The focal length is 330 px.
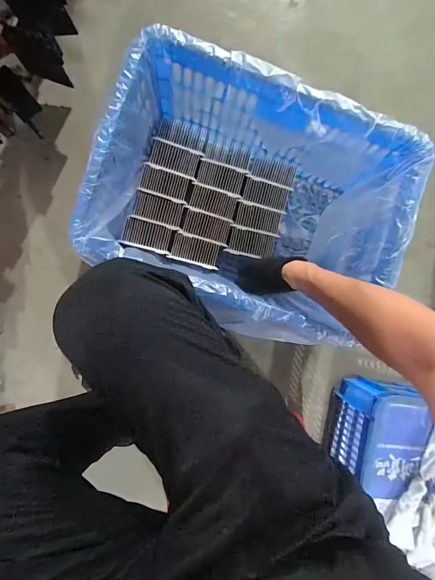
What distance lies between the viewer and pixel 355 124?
0.51 metres

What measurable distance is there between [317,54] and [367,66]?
12.5cm

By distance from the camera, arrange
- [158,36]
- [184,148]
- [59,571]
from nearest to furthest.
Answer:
[59,571] → [158,36] → [184,148]

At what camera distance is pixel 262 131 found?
64.2 cm

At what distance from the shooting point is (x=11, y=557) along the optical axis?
0.27 metres

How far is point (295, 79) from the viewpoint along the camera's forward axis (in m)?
0.49

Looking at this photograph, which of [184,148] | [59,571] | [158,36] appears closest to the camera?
[59,571]

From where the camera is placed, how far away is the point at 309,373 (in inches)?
31.01

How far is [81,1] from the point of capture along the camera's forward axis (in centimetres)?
73.0

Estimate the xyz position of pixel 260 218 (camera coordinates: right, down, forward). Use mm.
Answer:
(92, -151, 693)

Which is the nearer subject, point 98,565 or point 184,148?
point 98,565

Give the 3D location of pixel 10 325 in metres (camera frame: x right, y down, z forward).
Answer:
(-0.445, 0.077, 0.708)

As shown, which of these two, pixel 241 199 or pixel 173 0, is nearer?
pixel 241 199

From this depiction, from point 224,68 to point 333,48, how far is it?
0.51 metres

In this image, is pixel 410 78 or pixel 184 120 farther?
pixel 410 78

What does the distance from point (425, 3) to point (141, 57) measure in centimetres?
72.8

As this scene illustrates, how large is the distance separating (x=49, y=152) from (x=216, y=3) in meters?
0.53

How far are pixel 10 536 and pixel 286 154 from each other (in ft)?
2.33

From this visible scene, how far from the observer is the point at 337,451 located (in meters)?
0.74

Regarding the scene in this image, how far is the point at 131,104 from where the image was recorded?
0.51 metres

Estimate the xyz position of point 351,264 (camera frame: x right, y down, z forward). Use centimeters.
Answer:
(23.1, -4.5, 56.4)

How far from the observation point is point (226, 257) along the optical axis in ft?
2.27

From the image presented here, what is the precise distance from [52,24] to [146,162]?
0.874 ft
